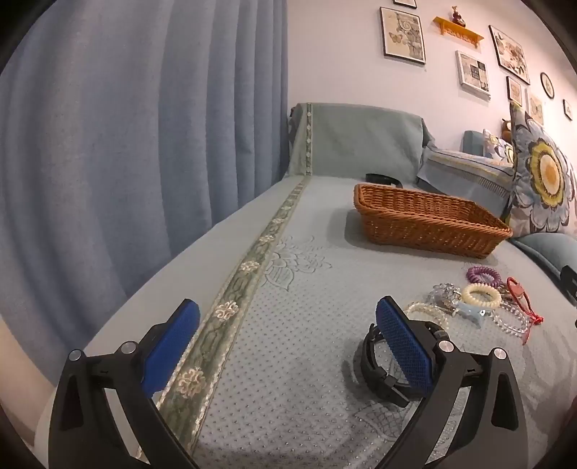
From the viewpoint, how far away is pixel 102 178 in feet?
0.82

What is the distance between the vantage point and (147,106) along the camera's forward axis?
29.0 centimetres

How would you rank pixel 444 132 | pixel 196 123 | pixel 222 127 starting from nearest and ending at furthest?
pixel 196 123, pixel 222 127, pixel 444 132

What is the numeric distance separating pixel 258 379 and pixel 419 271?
0.771 ft

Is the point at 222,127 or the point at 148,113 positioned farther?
the point at 222,127

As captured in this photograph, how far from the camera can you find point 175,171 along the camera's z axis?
0.42m

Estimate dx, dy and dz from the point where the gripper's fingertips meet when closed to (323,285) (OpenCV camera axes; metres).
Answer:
(0.039, 0.017, 0.110)

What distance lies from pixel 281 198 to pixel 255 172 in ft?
1.00

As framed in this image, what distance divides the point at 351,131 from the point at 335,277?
1.12m

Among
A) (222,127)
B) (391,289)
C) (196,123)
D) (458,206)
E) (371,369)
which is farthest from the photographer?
(222,127)

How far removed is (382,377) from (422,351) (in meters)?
0.08

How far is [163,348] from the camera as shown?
0.231ft

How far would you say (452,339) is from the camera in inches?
5.81

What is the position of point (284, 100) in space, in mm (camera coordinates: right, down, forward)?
(-21, -858, 1191)

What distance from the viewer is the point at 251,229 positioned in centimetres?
40.7

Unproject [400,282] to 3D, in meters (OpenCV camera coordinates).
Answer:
(0.134, 0.052, 0.236)

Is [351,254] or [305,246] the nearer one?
[351,254]

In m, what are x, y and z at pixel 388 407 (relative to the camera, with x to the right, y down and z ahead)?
(0.068, 0.115, 0.106)

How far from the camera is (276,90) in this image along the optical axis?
40.93 inches

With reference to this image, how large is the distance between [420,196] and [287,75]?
1.27 metres

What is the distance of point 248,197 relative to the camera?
804 mm

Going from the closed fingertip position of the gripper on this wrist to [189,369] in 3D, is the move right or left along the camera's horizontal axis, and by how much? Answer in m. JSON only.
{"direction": "left", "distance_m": 0.077}

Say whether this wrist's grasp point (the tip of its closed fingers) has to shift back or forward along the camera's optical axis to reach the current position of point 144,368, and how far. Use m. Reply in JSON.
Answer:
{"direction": "back", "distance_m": 0.075}

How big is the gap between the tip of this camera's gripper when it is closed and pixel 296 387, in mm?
70

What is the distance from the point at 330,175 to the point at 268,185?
397 mm

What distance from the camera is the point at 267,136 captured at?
86.6 cm

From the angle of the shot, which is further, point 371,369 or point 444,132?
point 444,132
